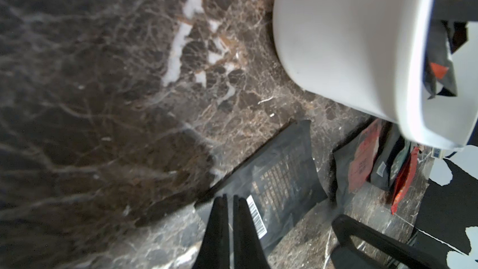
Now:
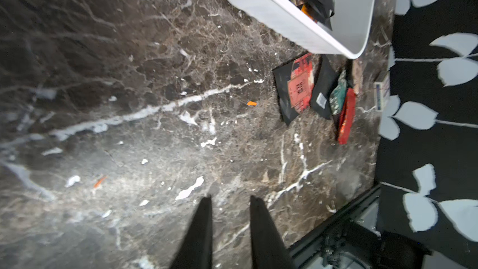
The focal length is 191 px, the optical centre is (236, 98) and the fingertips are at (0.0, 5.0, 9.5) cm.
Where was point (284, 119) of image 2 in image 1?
[336, 205]
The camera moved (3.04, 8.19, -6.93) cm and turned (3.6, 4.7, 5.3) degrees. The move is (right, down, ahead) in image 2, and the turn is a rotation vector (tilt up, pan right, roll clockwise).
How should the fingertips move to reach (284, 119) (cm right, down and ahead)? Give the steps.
Same point in image 1: (336, 205)
Lens distortion: small
Corrected for the turn = (336, 205) rotated by (-3.6, -4.7, -5.3) degrees = (330, 207)
Disparity in y = 207 - 119 = 88 px
Pixels from centre = 207 - 98 = 109 px
Depth = (focal length * move down - pixels from centre * move ahead) / disparity = (191 * 8.19 - 109 * (-6.93)) / 88 = (1564.29 - (-755.37)) / 88 = 2319.66 / 88 = 26.4 cm
Right of the camera ~ 6.7 cm
Down from the camera ~ 2.7 cm
Offset = (right, down, depth) - fingertips = (6.7, 2.7, 26.4) - (0.0, 5.0, 9.5) = (6.7, -2.3, 16.9) cm
Would the fingertips close on that exact spot? no
